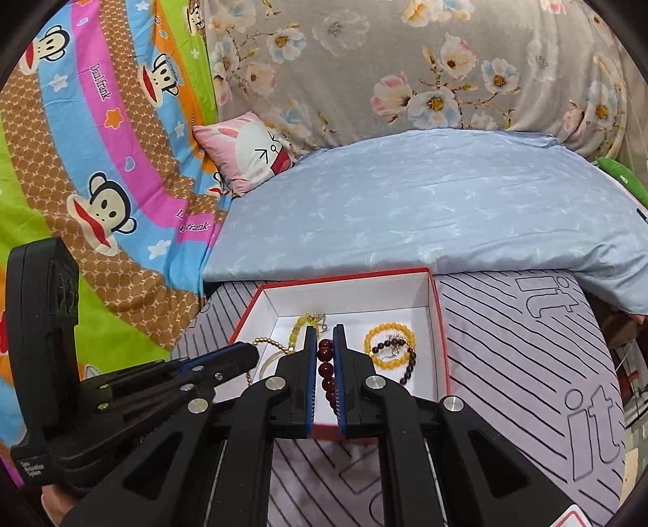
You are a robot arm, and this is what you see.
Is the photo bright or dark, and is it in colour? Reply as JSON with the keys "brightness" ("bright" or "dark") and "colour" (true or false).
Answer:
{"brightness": "bright", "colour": true}
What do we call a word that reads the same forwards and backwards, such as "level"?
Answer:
A word that reads the same in both directions is called a palindrome.
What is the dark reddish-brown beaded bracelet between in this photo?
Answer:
It is between the two black jaws of the gripper.
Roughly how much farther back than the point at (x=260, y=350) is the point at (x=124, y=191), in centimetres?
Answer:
13.8 centimetres
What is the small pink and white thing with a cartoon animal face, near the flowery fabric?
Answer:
A small pillow
